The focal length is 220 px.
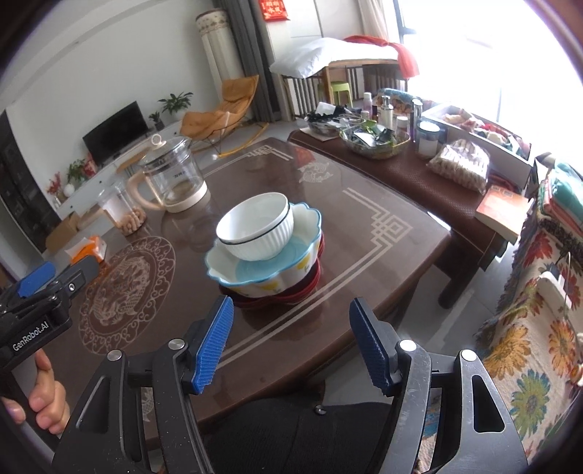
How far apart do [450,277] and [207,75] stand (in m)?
3.254

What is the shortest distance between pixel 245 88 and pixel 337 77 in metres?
1.125

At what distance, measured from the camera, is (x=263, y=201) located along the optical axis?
34.1cm

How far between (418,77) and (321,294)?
2933 millimetres

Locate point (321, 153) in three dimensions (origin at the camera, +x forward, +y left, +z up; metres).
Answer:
(0.840, -0.132, 0.349)

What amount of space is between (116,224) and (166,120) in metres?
2.569

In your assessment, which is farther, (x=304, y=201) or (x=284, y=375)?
(x=304, y=201)

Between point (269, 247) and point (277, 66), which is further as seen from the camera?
point (277, 66)

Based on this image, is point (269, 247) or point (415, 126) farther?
point (415, 126)

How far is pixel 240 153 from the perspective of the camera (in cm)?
76.6

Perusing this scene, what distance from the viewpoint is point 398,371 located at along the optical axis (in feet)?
0.215

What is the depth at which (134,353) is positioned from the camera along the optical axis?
311mm

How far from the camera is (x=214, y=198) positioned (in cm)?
59.0

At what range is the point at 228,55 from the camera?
6.349 ft

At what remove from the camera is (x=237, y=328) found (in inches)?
12.73

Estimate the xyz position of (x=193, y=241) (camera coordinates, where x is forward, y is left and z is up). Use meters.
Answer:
(0.487, 0.219, 0.000)

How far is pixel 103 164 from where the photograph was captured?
2.092m

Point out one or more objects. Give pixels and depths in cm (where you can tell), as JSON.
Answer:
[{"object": "cluttered low side table", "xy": [430, 182], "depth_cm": 56.2}, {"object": "book", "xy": [503, 212]}]
